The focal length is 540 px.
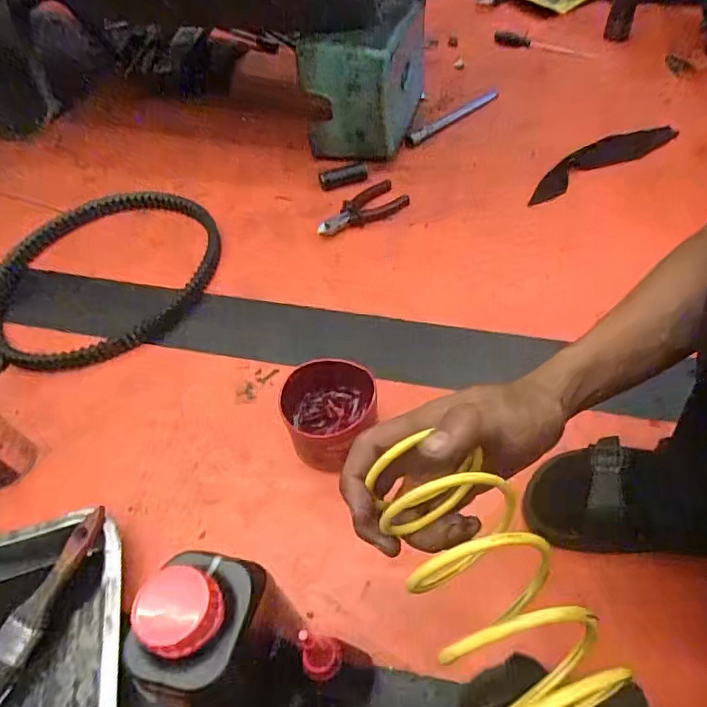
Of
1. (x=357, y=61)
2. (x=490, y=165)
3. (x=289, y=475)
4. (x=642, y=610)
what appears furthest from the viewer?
(x=490, y=165)

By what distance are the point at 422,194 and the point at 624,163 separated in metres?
0.382

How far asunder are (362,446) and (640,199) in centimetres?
96.5

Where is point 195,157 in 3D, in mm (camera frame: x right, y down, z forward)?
(-323, -407, 1156)

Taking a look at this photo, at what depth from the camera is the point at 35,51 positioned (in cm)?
101.7

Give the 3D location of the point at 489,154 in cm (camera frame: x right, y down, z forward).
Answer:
(29.4, -42.5, 112.5)

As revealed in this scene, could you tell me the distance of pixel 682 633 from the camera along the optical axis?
1.486ft

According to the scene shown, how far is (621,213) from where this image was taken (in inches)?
38.68

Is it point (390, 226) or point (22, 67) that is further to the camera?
point (22, 67)

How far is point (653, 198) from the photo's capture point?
39.41 inches

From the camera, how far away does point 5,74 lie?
1079 mm

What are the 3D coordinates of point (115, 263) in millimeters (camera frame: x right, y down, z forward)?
(-350, -135, 841)

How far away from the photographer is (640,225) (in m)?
1.016

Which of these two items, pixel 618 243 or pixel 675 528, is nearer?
pixel 675 528

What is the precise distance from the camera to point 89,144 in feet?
3.830

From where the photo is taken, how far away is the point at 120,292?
0.815m

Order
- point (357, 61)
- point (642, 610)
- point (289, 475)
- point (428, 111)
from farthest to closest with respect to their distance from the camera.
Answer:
point (428, 111), point (357, 61), point (289, 475), point (642, 610)

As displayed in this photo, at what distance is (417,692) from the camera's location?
462mm

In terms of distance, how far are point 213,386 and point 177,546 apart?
0.195m

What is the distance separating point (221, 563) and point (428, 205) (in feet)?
2.230

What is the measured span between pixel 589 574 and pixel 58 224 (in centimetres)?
88.7

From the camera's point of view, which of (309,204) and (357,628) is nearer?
(357,628)

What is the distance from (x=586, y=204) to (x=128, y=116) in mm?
894
